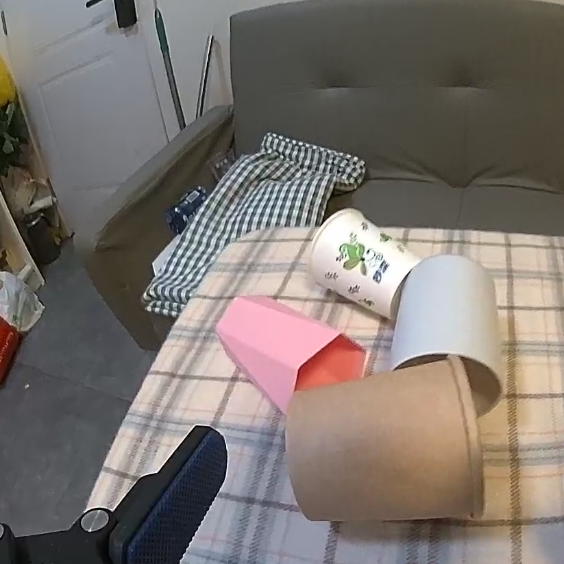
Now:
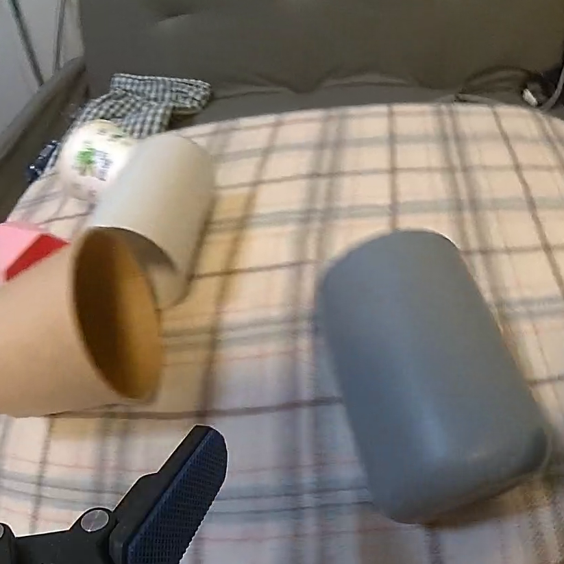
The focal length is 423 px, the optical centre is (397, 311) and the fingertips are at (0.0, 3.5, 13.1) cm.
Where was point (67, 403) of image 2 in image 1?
[399, 513]
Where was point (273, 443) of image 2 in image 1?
out of view
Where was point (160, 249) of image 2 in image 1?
[495, 377]
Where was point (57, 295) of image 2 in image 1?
[440, 422]
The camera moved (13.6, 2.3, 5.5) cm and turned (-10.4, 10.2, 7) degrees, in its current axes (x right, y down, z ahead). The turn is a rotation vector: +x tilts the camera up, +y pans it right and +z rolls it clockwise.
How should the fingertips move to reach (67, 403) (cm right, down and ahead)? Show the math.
In image 1: (399, 513)
Lens distortion: too large to triangulate
Estimated depth ≈ 15.3 cm
Right of the camera ≈ -15.8 cm
Down from the camera ≈ 4.4 cm
Offset = (right, down, depth) − fingertips = (-15.8, 4.4, 15.3) − (0.0, 3.5, 13.1) = (-15.8, 0.9, 2.2) cm
Between the fingers? no
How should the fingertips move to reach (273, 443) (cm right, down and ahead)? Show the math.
In image 1: out of view, so can't triangulate
Estimated depth ≈ 18.3 cm
Right of the camera ≈ -5.7 cm
Down from the camera ≈ 6.1 cm
Offset = (right, down, depth) − fingertips = (-5.7, 6.1, 18.3) − (0.0, 3.5, 13.1) = (-5.7, 2.6, 5.2) cm
Between the fingers? no
